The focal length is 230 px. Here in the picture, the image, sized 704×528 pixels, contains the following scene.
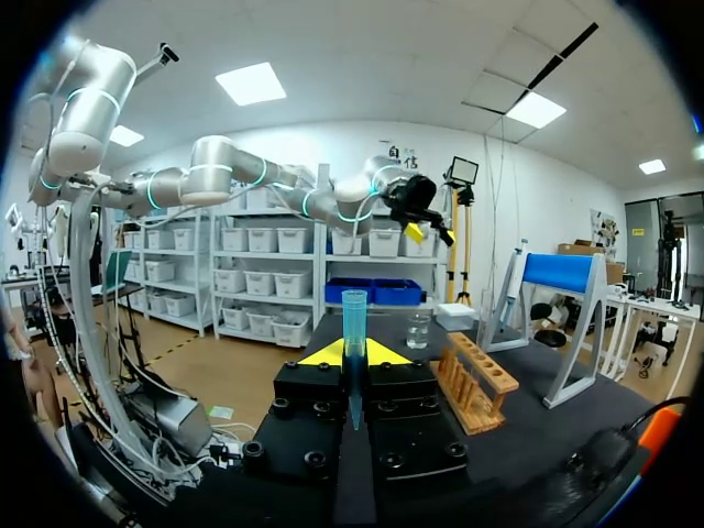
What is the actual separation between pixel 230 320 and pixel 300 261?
40.89 inches

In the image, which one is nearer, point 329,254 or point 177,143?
point 329,254

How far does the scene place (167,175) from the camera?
46.1 cm

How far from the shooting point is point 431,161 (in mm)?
2530

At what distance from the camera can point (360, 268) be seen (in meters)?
2.59

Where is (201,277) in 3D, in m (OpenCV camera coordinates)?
(-1.882, 0.256, 2.363)

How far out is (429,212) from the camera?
500 millimetres

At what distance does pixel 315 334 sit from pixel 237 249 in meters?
1.85

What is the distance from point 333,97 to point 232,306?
2608 mm

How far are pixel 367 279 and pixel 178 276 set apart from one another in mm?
2648

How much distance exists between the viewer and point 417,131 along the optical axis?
99.67 inches

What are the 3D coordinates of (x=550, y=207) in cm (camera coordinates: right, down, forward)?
(286.6, -72.9, 248.5)

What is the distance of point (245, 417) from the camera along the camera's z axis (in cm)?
103.2

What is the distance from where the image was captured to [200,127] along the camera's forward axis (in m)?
2.31

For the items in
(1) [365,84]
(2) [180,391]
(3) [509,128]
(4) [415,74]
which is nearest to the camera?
(2) [180,391]

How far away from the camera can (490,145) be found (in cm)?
250.0

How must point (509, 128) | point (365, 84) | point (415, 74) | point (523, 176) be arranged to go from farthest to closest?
point (523, 176) → point (509, 128) → point (365, 84) → point (415, 74)

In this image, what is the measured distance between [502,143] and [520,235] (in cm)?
131.2

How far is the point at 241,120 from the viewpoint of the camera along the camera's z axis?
7.803 feet

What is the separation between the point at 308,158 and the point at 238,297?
5.783 feet

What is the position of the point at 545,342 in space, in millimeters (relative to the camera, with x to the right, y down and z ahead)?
(1460, 667, 1263)

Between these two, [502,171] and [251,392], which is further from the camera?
[502,171]

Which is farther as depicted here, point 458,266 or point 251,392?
point 458,266
